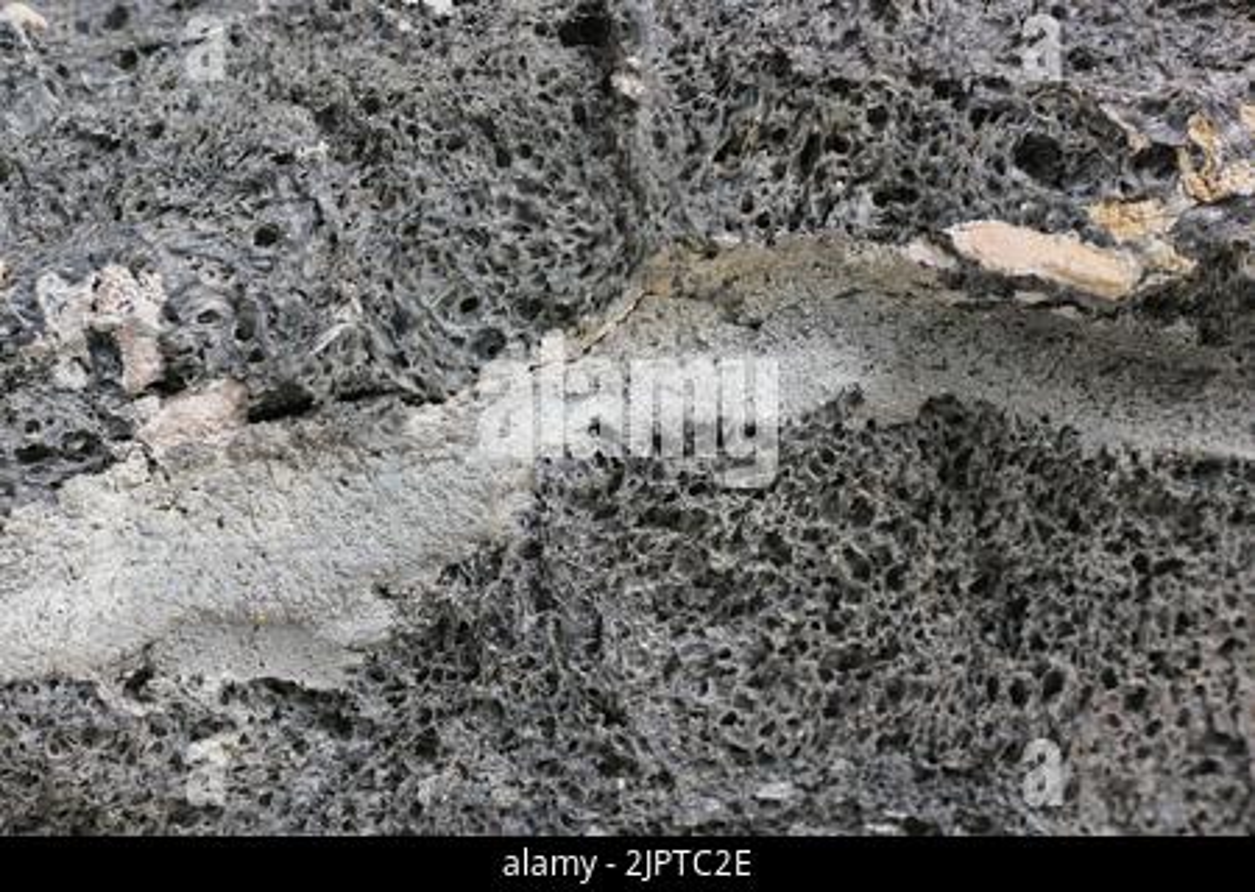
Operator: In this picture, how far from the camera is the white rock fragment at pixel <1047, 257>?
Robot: about 1.004 meters
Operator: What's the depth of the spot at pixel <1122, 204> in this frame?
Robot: about 1.006 meters
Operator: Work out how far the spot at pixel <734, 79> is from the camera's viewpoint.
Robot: about 1.018 meters
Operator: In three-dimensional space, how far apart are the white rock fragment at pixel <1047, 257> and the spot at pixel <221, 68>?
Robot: about 0.332 meters
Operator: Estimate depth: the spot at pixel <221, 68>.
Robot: about 1.051 meters
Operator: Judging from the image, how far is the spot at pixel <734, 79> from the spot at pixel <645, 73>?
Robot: about 0.035 meters
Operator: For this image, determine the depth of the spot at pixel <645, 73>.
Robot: about 1.023 meters
